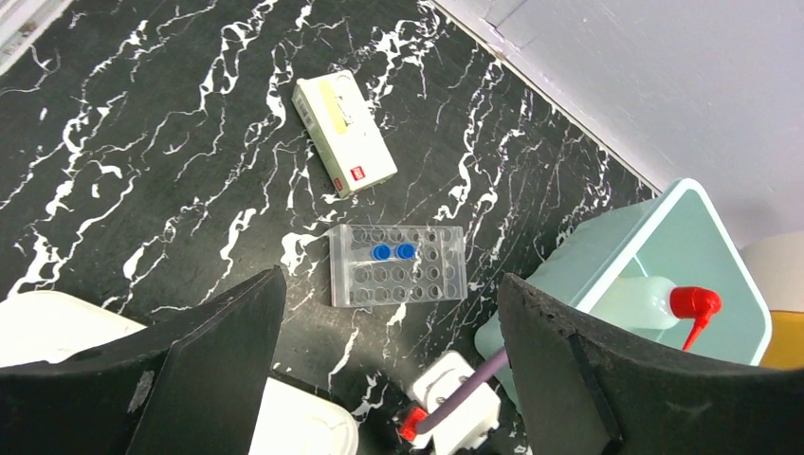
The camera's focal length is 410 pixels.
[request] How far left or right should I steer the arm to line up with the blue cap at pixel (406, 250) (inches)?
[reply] 0.5 to the right
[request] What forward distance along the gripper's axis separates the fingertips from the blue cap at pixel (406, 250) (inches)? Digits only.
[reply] 4.9
